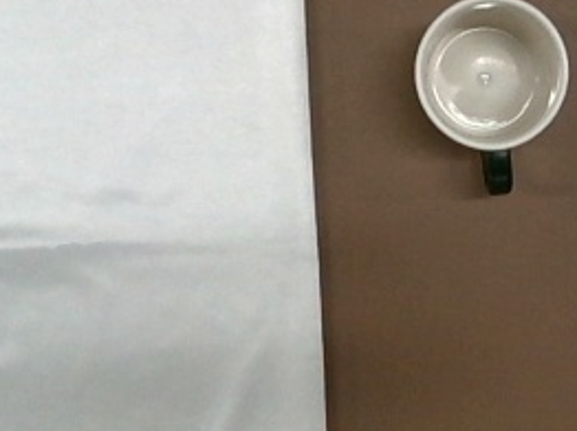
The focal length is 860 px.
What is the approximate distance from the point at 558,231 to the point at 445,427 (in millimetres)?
168

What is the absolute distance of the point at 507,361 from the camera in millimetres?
609

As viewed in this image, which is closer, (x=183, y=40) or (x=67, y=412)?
(x=183, y=40)

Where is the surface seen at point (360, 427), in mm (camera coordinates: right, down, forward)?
(54, 158, 634)

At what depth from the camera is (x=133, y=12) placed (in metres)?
0.63

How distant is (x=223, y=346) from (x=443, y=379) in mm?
164

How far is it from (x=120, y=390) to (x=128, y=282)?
82mm

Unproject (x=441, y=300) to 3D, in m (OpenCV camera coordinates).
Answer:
(0.112, 0.062, 0.613)

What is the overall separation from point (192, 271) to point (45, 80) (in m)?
0.17

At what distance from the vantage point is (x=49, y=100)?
0.65 meters

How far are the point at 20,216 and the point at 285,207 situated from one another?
0.19m

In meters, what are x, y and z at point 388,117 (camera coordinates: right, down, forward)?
(0.072, -0.070, 0.607)

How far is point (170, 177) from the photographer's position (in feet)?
2.10

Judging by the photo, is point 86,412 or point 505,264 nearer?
point 505,264

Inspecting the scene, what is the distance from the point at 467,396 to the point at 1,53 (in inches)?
16.45

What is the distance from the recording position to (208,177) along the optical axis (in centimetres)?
63.4

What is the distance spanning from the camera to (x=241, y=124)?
0.62 m

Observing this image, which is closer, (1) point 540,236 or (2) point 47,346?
(1) point 540,236

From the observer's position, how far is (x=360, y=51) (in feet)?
1.99

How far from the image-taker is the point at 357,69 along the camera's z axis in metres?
0.61

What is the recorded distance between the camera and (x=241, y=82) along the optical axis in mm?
622
